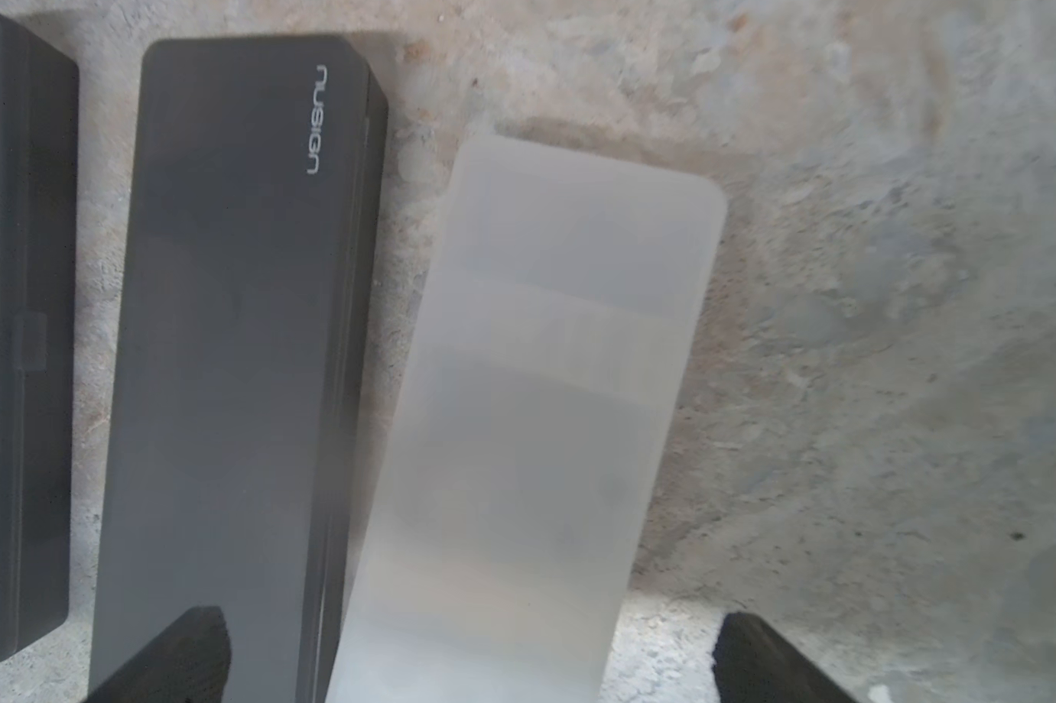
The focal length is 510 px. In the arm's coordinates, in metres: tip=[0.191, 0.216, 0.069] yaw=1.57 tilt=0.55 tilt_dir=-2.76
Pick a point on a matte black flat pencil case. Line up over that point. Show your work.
Matte black flat pencil case: at (232, 372)
Where the gripper would land: (513, 539)
Gap right in the image ≈ -0.081 m
Gap up in the image ≈ 0.041 m
Image right, in the arm's axes = (cos(yaw), sin(yaw)) = (cos(1.57), sin(1.57)) = (0.001, 1.000)
Image up, in the arm's axes = (-sin(yaw), cos(yaw)) = (-1.000, 0.001)
Move = gap right × image right + gap up × image up = -0.081 × (0.001, 1.000) + 0.041 × (-1.000, 0.001) = (-0.041, -0.081) m
Goal = tip + move = (0.191, 0.216) + (-0.041, -0.081) = (0.150, 0.135) m
Distance to move = √((-0.041)² + (-0.081)²) = 0.091 m
Already lined up (within 0.02 m)? 0.091 ≥ 0.02, so no
